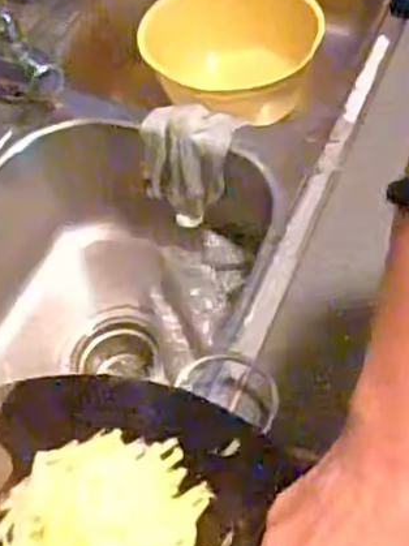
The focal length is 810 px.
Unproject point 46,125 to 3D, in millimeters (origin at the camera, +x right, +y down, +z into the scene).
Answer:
(-156, -145, 793)

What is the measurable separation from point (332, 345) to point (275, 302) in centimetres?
6.3

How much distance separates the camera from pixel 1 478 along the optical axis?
1.704ft

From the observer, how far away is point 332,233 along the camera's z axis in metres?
0.674

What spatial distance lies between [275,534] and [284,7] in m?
0.778

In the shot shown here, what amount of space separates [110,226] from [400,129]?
340 millimetres

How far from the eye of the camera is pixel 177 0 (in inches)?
39.05

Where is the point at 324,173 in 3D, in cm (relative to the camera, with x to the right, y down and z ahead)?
(10.7, -8.8, 71.3)

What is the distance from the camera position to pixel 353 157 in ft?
2.347

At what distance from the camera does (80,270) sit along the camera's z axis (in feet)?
2.866

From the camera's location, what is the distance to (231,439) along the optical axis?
517 mm

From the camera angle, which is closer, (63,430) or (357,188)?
(63,430)

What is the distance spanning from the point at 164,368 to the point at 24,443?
11.17 inches

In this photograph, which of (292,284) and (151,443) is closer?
(151,443)

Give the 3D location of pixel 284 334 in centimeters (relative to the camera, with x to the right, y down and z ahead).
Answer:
(5.9, 4.3, 60.5)

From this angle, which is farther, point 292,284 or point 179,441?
point 292,284

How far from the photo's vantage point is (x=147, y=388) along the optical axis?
1.785 ft

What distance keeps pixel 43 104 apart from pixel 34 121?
0.020m

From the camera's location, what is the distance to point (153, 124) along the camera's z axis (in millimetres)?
790

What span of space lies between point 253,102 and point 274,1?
15.7cm

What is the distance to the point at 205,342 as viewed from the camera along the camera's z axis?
30.53 inches
